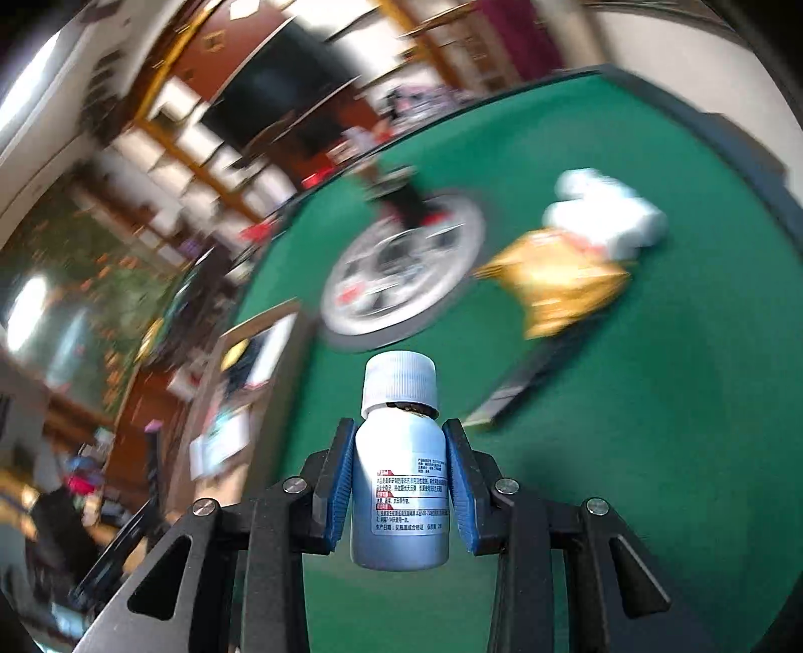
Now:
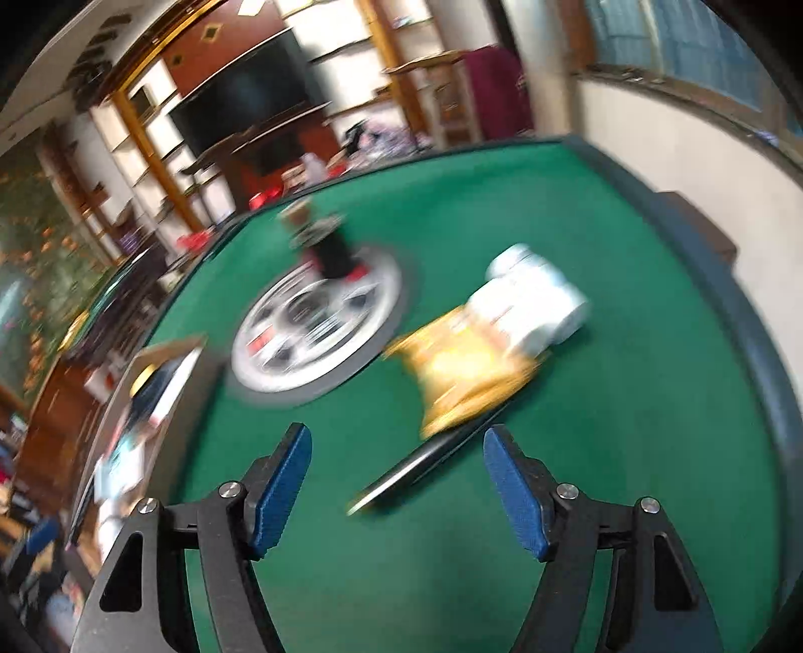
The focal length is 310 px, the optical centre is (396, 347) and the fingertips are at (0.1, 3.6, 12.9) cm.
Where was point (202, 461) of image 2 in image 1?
[307, 410]
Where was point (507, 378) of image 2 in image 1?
[598, 281]
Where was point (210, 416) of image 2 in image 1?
[311, 369]
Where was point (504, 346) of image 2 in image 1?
[593, 254]
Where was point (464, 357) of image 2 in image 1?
[553, 268]
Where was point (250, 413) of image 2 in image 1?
[352, 357]
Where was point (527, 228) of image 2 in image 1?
[586, 155]
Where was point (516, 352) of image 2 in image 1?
[602, 258]
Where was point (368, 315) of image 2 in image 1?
[453, 250]
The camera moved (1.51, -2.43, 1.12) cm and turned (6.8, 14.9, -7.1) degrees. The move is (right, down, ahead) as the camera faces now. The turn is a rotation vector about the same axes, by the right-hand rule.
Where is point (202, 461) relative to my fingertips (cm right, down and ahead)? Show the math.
Same point in image 1: (307, 410)
Lens distortion: too large to triangulate
Depth ≈ 22.8 cm
Right of the camera ≈ -17.8 cm
Down from the camera ≈ 10.4 cm
From the fingertips = (right, down, depth) − fingertips = (-17.8, 10.4, 22.8) − (0.1, 3.6, 12.9) = (-17.9, 6.8, 9.9) cm
Would closing now pinch that exact spot? no
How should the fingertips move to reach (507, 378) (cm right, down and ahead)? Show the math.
Same point in image 1: (598, 281)
Lens distortion: too large to triangulate
Depth ≈ 17.1 cm
Right of the camera ≈ 6.4 cm
Down from the camera ≈ 1.8 cm
From the fingertips = (right, down, depth) − fingertips = (6.4, 1.8, 17.1) − (0.1, 3.6, 12.9) = (6.3, -1.8, 4.2) cm
Would closing now pinch that exact spot? no
